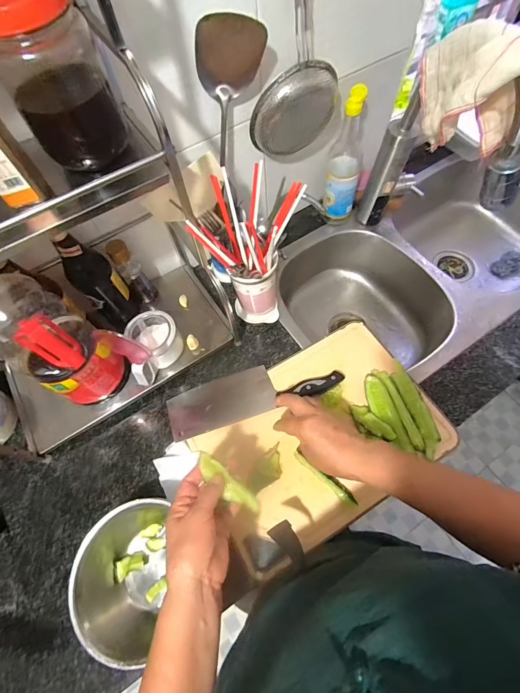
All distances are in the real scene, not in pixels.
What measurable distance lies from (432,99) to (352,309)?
17.48 inches

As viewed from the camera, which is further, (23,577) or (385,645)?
(23,577)

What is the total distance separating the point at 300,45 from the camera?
18.43 inches

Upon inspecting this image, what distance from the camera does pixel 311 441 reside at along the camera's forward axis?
1.358 feet

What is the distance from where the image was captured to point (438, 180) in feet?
3.026

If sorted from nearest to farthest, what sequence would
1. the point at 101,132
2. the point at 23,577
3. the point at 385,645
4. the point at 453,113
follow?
the point at 385,645
the point at 101,132
the point at 453,113
the point at 23,577

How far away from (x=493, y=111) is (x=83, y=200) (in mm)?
585

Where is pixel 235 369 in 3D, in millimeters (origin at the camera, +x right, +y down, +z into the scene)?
(-48, 44, 634)

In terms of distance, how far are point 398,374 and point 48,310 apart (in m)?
0.550

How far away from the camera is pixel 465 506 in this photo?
1.119 ft

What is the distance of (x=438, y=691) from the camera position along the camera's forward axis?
190 mm

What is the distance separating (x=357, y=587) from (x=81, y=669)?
1.454 feet

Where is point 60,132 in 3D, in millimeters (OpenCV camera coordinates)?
(-205, -219, 337)

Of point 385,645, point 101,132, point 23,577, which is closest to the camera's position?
point 385,645

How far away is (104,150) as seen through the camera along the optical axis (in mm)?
366

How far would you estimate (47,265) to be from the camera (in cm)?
51.5

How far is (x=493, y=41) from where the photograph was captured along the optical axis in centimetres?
40.1

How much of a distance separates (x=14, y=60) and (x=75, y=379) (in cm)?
36.2

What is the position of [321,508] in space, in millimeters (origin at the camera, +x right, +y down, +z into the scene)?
(95, 249, 504)

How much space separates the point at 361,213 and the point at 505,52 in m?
0.369

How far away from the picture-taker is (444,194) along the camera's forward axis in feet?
3.052

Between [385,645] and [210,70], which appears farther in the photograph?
[210,70]

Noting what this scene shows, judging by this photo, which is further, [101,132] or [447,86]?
[447,86]
